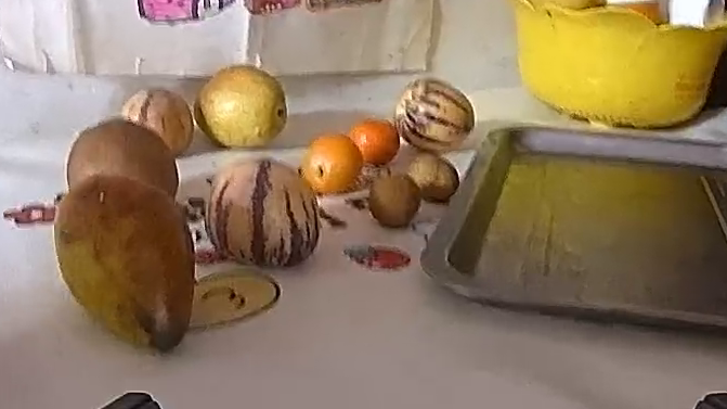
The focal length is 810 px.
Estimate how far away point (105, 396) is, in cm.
24.5
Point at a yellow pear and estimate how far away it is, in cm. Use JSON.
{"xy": [241, 106], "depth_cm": 49.7}
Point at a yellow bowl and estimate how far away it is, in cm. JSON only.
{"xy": [620, 66], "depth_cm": 61.9}
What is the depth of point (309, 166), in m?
0.446
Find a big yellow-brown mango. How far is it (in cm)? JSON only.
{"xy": [124, 264], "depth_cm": 26.4}
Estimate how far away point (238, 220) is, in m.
0.339
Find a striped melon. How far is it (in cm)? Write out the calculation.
Pixel: (262, 213)
Edge pixels: (205, 204), (320, 221)
Apparent span = sqrt((320 - 205)^2 + (221 - 204)^2) = 116 px
Real span ≈ 5.1 cm
Depth = focal length * real span / apparent span = 810 * 5.1 / 116 = 35.6 cm
